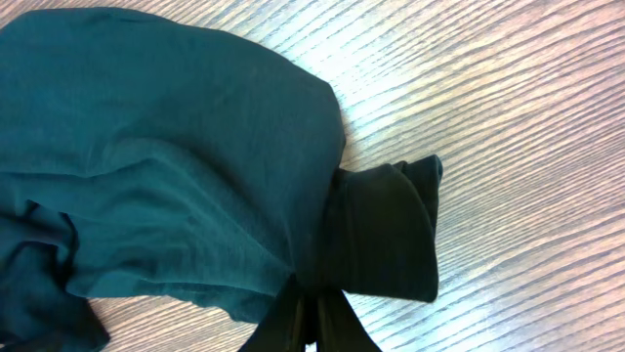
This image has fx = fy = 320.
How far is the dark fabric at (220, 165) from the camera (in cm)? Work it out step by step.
Real span ≈ 23.0 cm
Opposite edges: (220, 31), (220, 307)
Span in the image = 307 - 31 = 276 px
Depth = focal length * real span / span in the image = 320 * 23.0 / 276 = 26.7 cm
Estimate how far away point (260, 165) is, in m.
0.245
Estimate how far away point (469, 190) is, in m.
0.250
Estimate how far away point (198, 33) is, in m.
0.250
